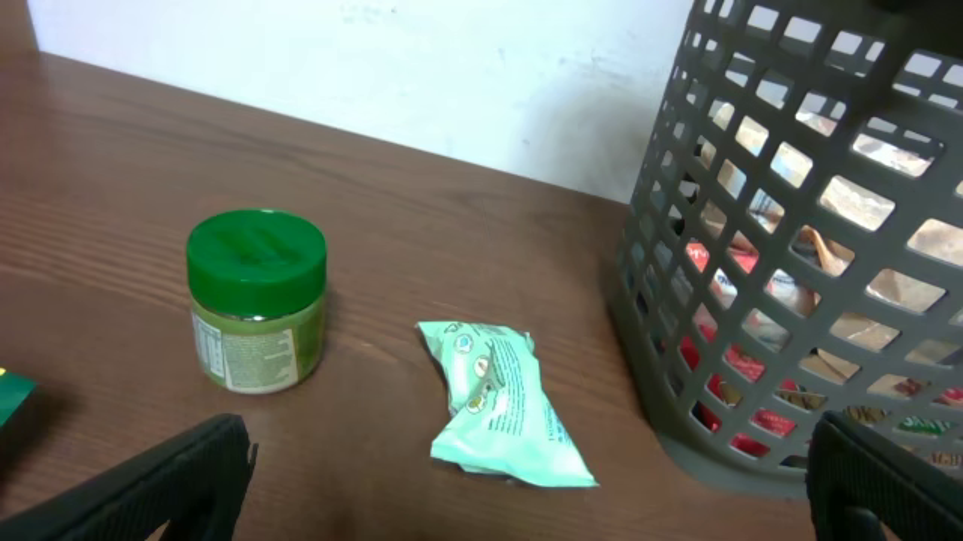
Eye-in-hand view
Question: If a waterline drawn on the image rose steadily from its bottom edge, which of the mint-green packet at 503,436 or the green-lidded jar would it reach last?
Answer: the green-lidded jar

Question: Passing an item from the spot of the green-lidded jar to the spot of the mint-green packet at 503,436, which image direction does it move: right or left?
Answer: right

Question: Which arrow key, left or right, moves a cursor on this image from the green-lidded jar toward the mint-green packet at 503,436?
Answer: right

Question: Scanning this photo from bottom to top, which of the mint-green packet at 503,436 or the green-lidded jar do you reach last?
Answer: the green-lidded jar

